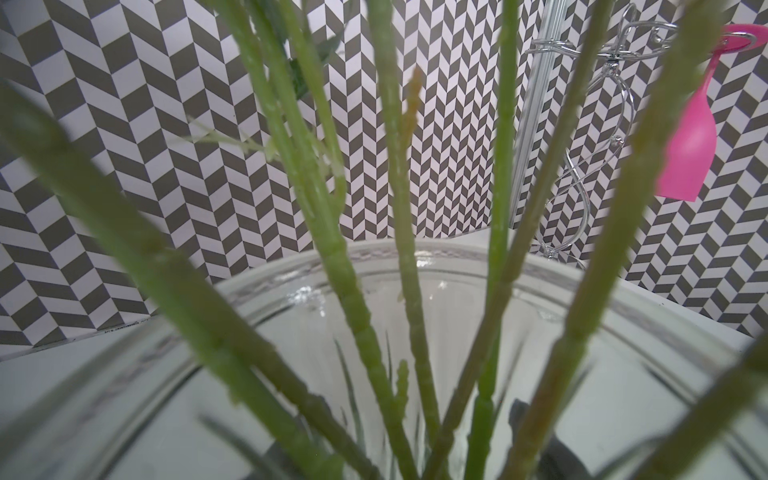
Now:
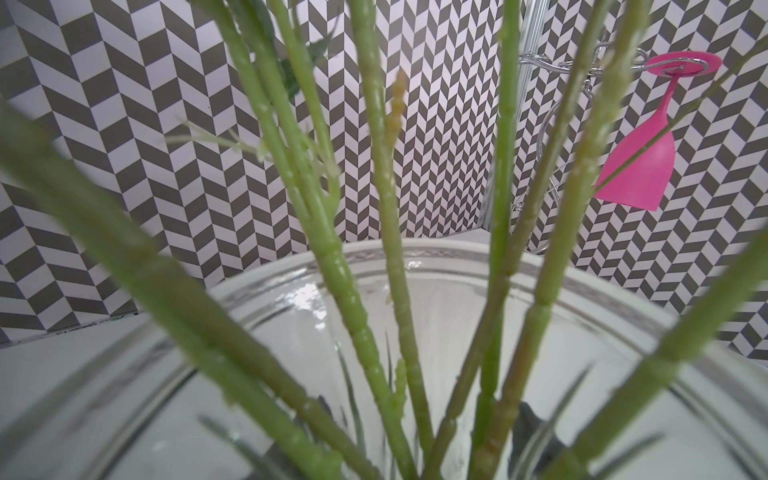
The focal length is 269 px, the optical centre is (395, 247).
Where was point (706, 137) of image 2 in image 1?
[753, 118]
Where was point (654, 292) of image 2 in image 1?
[693, 289]
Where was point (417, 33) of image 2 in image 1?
[433, 28]
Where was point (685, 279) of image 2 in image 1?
[729, 274]
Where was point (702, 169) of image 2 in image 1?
[748, 154]
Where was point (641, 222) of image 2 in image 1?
[677, 214]
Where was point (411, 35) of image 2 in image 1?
[427, 31]
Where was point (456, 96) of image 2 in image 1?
[474, 90]
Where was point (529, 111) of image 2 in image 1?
[552, 101]
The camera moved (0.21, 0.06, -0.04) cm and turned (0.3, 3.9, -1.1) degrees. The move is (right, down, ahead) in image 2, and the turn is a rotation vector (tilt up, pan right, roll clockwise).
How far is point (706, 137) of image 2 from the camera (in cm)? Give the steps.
Match in image 1: (753, 118)
Lens distortion: small
With the camera's turn undone = (753, 118) rotated by (-0.3, -3.9, 1.1) degrees = (708, 136)
Disparity in x = 708 - 706 = 2 px, too small to triangulate
Estimated depth ≈ 46.8 cm
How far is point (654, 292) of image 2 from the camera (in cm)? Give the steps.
Match in image 1: (693, 289)
Lens distortion: small
With the camera's turn undone = (693, 289) rotated by (-0.3, -3.9, 1.1) degrees = (654, 293)
Disparity in y = 293 - 292 = 1 px, too small to triangulate
Estimated depth ≈ 57.3 cm
